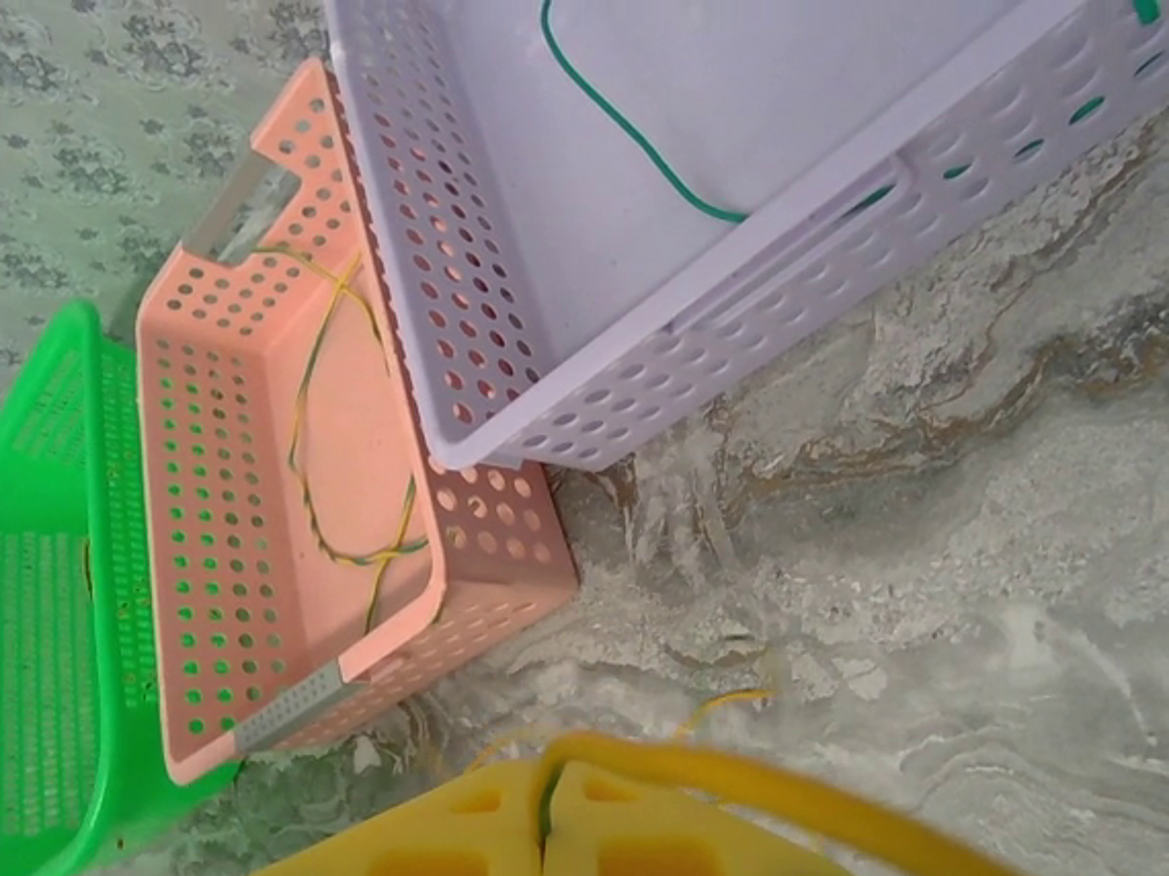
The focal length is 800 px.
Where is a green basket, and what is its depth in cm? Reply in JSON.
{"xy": [62, 784], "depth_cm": 57.6}
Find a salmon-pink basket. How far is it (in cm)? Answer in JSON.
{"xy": [267, 651], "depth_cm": 42.7}
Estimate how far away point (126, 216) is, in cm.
60.3
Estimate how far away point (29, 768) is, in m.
0.571
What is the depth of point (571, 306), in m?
0.349
